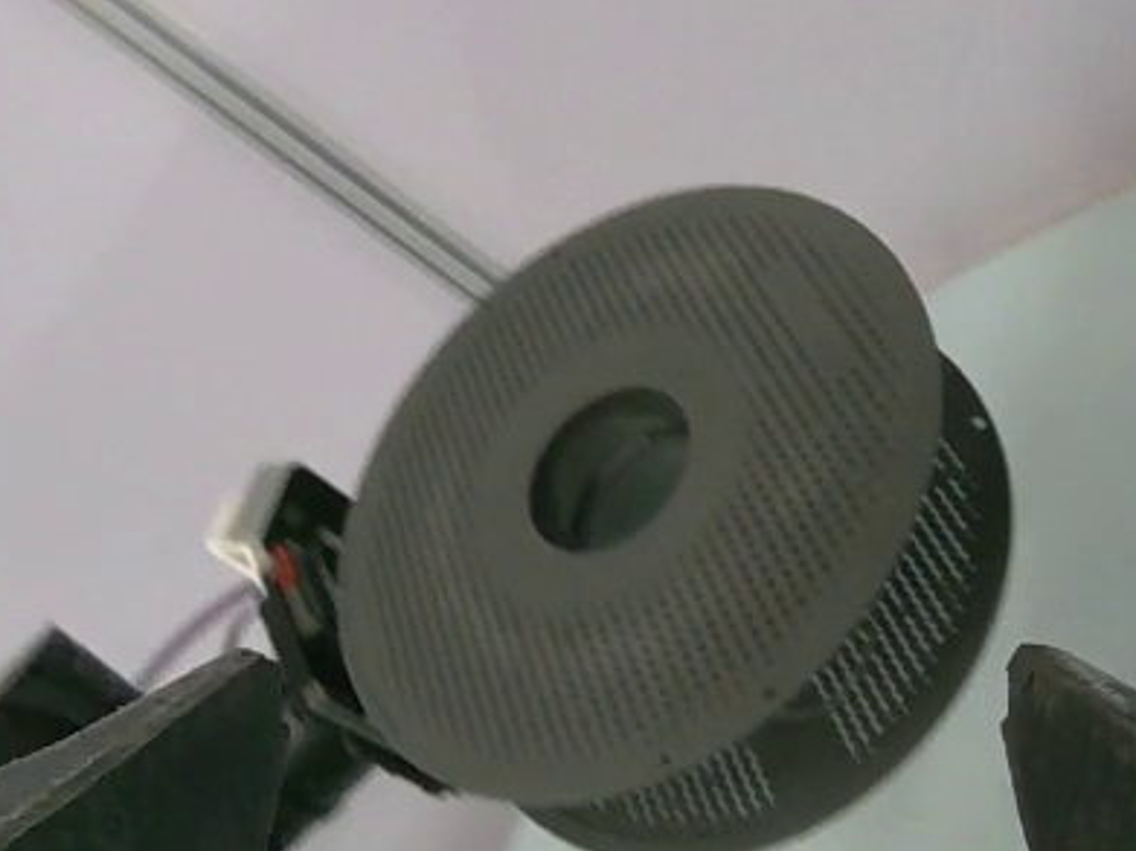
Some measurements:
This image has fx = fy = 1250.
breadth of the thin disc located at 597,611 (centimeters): 19.0
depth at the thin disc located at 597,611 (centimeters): 33.2
